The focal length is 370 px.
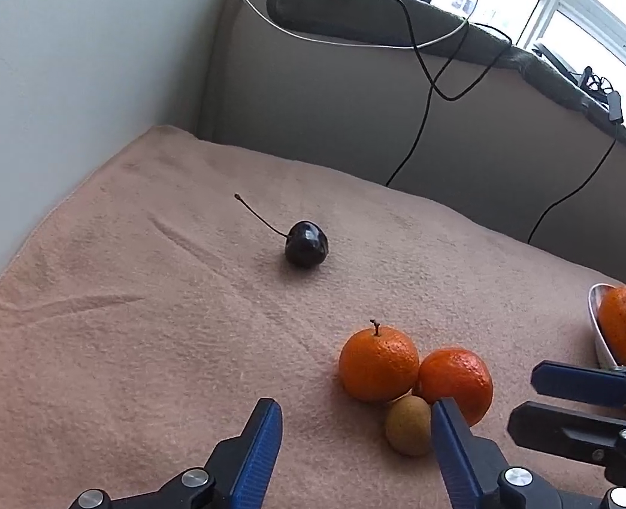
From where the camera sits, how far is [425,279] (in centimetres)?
24.4

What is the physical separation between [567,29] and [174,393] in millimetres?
1462

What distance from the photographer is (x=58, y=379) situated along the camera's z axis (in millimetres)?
123

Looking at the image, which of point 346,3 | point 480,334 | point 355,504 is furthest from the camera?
point 346,3

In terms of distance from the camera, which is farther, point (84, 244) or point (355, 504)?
point (84, 244)

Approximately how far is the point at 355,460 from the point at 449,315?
0.398 feet

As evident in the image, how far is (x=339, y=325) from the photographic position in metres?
0.19

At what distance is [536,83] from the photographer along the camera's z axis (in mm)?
373

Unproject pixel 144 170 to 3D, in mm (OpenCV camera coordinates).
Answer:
(-129, -68, 258)

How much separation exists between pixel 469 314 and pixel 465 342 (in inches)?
1.04

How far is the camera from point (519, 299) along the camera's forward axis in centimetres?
26.2

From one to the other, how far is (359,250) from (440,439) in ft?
0.54

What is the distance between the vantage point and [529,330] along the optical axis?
235mm

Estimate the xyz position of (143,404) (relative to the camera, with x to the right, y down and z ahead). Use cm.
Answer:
(-7.1, 5.7, 13.0)

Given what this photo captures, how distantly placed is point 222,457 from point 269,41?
1.434 ft

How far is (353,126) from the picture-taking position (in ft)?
1.44

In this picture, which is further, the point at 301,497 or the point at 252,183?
the point at 252,183

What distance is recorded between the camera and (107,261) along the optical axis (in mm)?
183

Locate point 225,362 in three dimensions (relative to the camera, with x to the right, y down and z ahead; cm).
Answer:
(-4.0, 4.7, 15.8)

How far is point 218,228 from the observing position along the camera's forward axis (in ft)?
0.76

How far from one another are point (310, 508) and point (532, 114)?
491 mm

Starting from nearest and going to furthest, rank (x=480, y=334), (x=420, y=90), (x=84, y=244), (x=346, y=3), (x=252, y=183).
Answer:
(x=84, y=244), (x=480, y=334), (x=252, y=183), (x=346, y=3), (x=420, y=90)

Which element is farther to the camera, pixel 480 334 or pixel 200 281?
pixel 480 334
